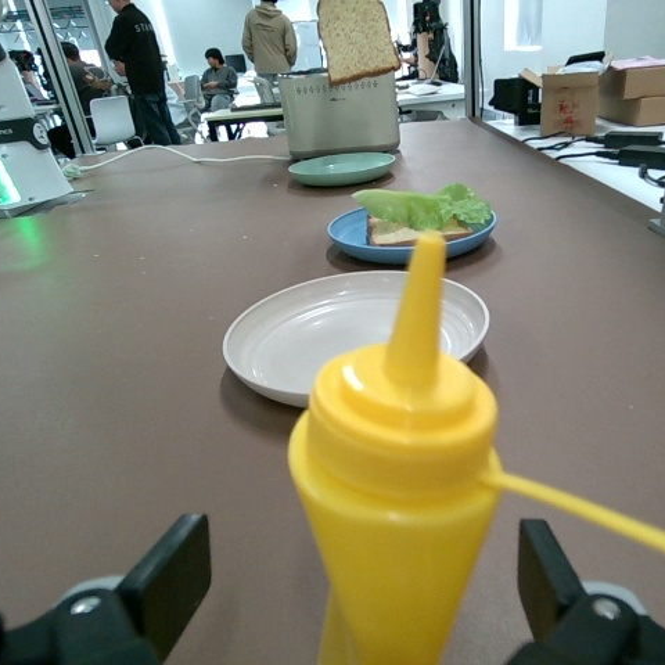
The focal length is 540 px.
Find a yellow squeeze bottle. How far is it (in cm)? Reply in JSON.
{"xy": [392, 453], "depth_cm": 10.7}
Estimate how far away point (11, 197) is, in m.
0.95
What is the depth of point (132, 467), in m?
0.32
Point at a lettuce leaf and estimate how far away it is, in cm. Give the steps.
Pixel: (420, 211)
Edges: (369, 212), (486, 203)
Size in pixels = sqrt((486 - 369)^2 + (212 - 203)^2) = 117 px
Physical size: about 14.3 cm
Distance from the camera = focal length * physical size / size in pixels = 540 * 14.3 / 117 = 66.0 cm
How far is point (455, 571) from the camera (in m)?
0.13
